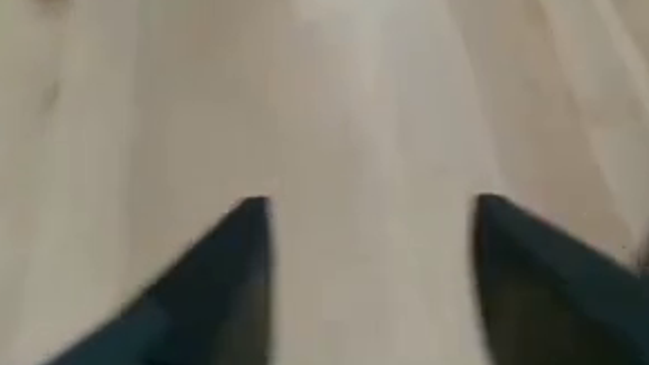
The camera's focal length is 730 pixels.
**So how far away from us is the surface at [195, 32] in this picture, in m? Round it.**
~0.43 metres

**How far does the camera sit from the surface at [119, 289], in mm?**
~341 millimetres

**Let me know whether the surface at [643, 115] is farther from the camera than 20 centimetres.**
Yes

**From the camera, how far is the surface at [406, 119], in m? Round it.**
~0.39 metres

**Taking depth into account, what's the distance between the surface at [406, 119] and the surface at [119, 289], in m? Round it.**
~0.17 metres

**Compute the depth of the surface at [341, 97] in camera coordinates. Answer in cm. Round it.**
~40 centimetres

